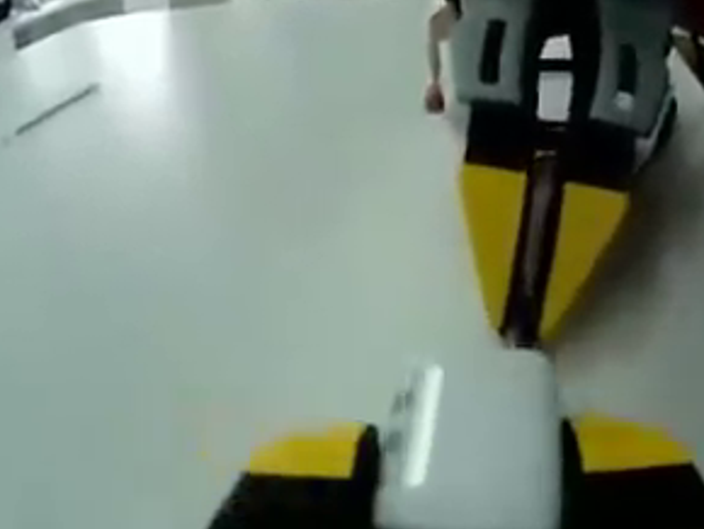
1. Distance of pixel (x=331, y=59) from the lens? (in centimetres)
The depth is 45.9 centimetres.
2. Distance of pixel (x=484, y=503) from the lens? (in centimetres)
The depth is 8.2 centimetres.
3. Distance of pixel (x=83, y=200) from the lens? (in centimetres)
The depth is 28.7 centimetres.
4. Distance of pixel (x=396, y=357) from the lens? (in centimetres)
The depth is 16.5 centimetres.
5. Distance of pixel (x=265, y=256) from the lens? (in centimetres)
The depth is 22.0 centimetres.
